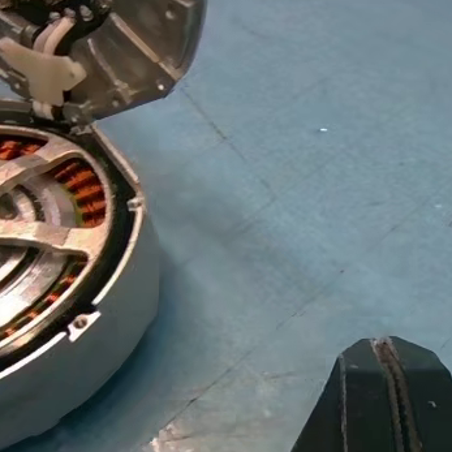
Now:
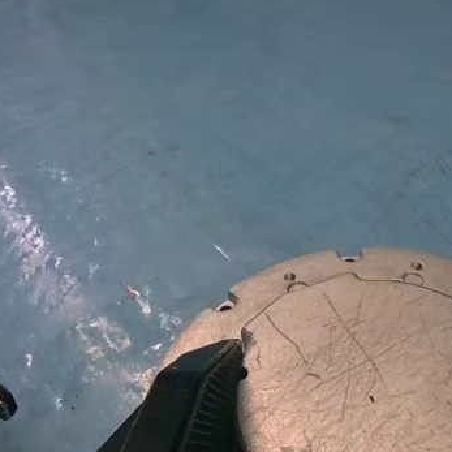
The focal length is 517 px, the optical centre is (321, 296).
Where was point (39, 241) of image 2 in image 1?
out of view
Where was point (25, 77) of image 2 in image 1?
out of view
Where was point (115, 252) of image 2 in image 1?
out of view
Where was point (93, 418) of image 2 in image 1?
out of view
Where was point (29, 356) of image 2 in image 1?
out of view
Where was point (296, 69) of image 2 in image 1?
out of view
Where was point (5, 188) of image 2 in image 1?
out of view
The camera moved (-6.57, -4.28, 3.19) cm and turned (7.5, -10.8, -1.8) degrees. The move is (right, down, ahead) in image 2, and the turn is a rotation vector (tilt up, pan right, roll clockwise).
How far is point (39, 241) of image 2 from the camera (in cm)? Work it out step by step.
In image 1: out of view, so can't triangulate
Estimated depth ≈ 20.3 cm
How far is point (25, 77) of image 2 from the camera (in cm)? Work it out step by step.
In image 1: out of view, so can't triangulate
Estimated depth ≈ 29.8 cm
